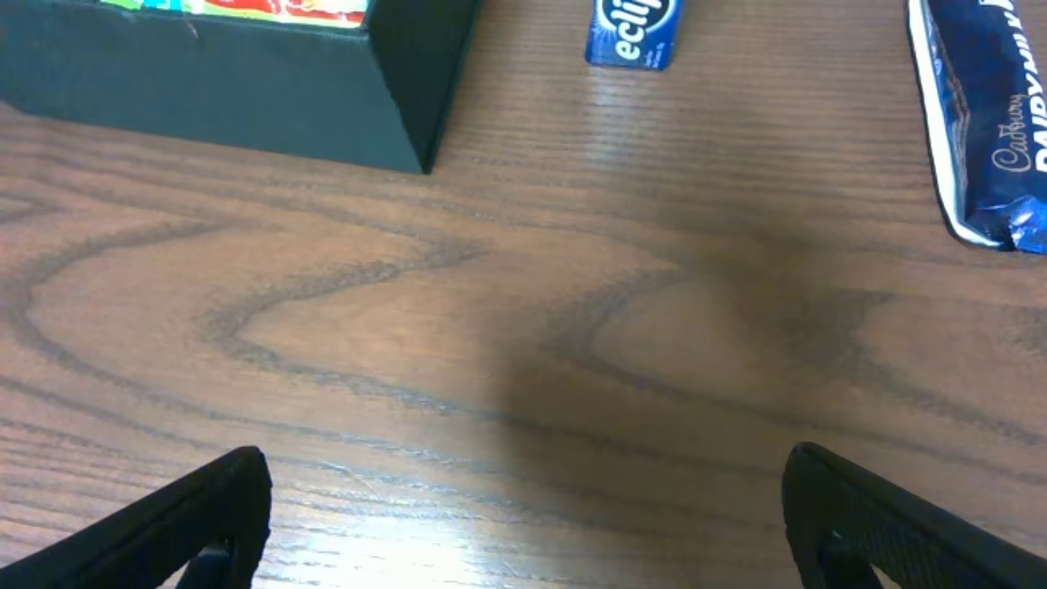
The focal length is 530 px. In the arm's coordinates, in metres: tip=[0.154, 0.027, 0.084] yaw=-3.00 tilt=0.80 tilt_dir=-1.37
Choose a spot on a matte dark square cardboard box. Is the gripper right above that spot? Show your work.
Matte dark square cardboard box: pixel (306, 90)
Spot straight below the gripper: (535, 492)
Gap right in the picture ≈ -0.080 m
Gap up in the picture ≈ 0.134 m
Picture right, in the arm's axes = (cos(yaw), sin(yaw)) = (cos(-3.00), sin(-3.00)) = (-0.990, -0.141)
Picture up, in the arm's axes = (-sin(yaw), cos(yaw)) = (0.141, -0.990)
Move = gap right · picture right + gap up · picture up = -0.080 · (-0.990, -0.141) + 0.134 · (0.141, -0.990) = (0.098, -0.121) m
Goal = tip + move = (0.154, 0.027) + (0.098, -0.121) = (0.252, -0.094) m
Distance to move = √(0.098² + (-0.121)²) = 0.156 m
Lined up (within 0.02 m)? 0.156 ≥ 0.02, so no
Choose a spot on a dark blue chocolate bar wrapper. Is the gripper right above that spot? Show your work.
Dark blue chocolate bar wrapper: pixel (972, 51)
Spot straight below the gripper: (535, 492)
Gap right in the picture ≈ 0.179 m
Gap up in the picture ≈ 0.168 m
Picture right, in the arm's axes = (cos(yaw), sin(yaw)) = (cos(-3.00), sin(-3.00)) = (-0.990, -0.141)
Picture up, in the arm's axes = (-sin(yaw), cos(yaw)) = (0.141, -0.990)
Move = gap right · picture right + gap up · picture up = 0.179 · (-0.990, -0.141) + 0.168 · (0.141, -0.990) = (-0.154, -0.192) m
Goal = tip + move = (0.154, 0.027) + (-0.154, -0.192) = (0.000, -0.165) m
Distance to move = √((-0.154)² + (-0.192)²) = 0.246 m
Lined up (within 0.02 m)? 0.246 ≥ 0.02, so no
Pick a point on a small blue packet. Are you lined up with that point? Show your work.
Small blue packet: pixel (633, 26)
Spot straight below the gripper: (535, 492)
Gap right in the picture ≈ 0.044 m
Gap up in the picture ≈ 0.185 m
Picture right, in the arm's axes = (cos(yaw), sin(yaw)) = (cos(-3.00), sin(-3.00)) = (-0.990, -0.141)
Picture up, in the arm's axes = (-sin(yaw), cos(yaw)) = (0.141, -0.990)
Move = gap right · picture right + gap up · picture up = 0.044 · (-0.990, -0.141) + 0.185 · (0.141, -0.990) = (-0.017, -0.189) m
Goal = tip + move = (0.154, 0.027) + (-0.017, -0.189) = (0.137, -0.162) m
Distance to move = √((-0.017)² + (-0.189)²) = 0.190 m
Lined up (within 0.02 m)? 0.190 ≥ 0.02, so no
